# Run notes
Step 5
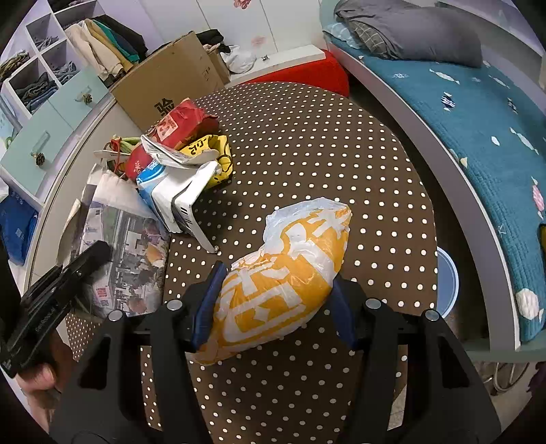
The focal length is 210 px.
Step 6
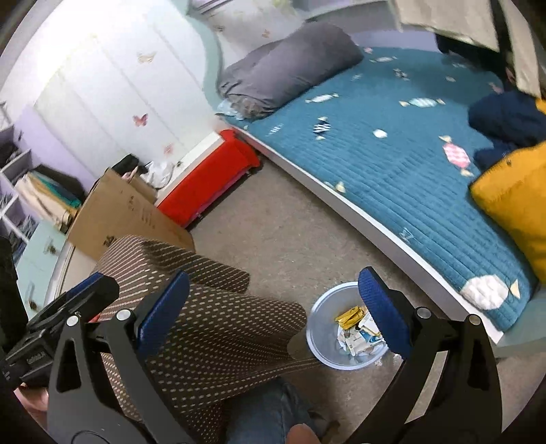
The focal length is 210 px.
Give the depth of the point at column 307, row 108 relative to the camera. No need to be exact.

The depth is 91 cm.

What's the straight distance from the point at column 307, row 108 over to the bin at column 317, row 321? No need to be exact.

Best guess: 89 cm.

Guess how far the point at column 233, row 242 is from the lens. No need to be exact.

I'd say 126 cm.

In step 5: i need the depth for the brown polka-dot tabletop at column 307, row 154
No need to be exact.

I'd say 19 cm.

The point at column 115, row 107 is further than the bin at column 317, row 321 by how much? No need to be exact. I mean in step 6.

By about 57 cm.

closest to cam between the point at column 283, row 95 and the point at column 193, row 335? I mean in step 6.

That would be the point at column 193, row 335.

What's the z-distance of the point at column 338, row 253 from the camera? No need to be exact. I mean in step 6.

Estimated at 87 cm.

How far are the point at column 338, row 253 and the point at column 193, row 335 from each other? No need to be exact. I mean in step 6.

I'd say 75 cm.

